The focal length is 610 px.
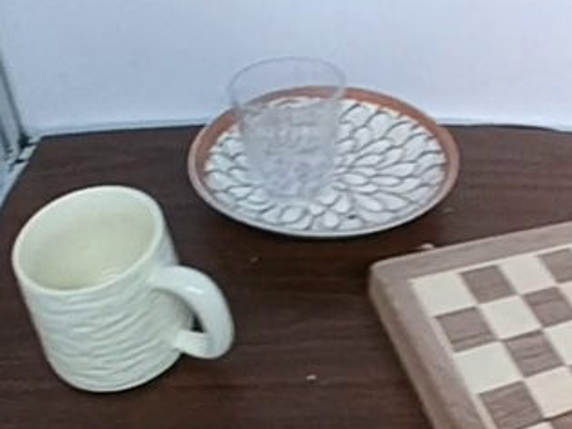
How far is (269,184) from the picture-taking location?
0.457m

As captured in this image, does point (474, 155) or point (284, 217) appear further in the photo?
point (474, 155)

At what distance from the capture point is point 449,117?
0.600 metres

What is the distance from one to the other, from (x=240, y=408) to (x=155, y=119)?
364mm

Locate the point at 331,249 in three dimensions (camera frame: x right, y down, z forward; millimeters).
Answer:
(33, 26, 443)

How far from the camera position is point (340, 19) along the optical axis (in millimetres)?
546

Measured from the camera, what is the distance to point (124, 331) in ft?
1.071

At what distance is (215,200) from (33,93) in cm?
29.9

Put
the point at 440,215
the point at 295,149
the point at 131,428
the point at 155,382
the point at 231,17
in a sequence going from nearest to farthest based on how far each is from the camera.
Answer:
1. the point at 131,428
2. the point at 155,382
3. the point at 295,149
4. the point at 440,215
5. the point at 231,17

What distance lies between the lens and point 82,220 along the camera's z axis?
373mm

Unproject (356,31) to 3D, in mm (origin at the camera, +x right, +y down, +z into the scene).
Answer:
(63, -171, 552)

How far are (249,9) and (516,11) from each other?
245 mm

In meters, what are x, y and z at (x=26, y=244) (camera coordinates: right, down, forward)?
(-0.153, 0.014, 0.340)

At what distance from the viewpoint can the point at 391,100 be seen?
53.4 centimetres

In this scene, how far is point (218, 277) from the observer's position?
42.5 centimetres

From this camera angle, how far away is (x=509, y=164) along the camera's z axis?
519 mm

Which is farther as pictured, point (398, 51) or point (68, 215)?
point (398, 51)

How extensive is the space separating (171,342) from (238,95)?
18.7 cm

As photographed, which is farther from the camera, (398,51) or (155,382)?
(398,51)

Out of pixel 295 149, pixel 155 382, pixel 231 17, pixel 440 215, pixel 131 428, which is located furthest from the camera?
pixel 231 17

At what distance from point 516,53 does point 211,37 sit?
0.290 m

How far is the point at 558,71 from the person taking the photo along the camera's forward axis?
0.560 meters

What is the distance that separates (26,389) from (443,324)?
0.266m
